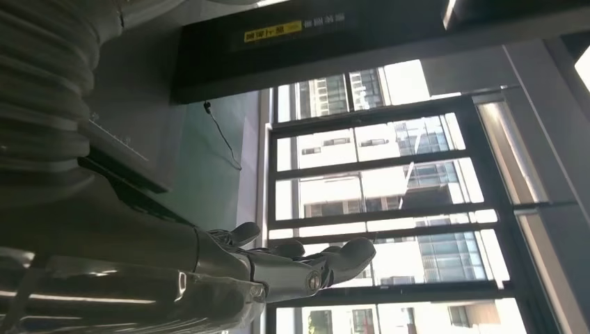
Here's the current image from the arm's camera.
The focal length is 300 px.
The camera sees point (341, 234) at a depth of 190.4 cm.
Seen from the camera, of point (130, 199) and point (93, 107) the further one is point (130, 199).
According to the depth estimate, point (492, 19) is 31.8 cm from the camera.
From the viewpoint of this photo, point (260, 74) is 38.4 cm away.
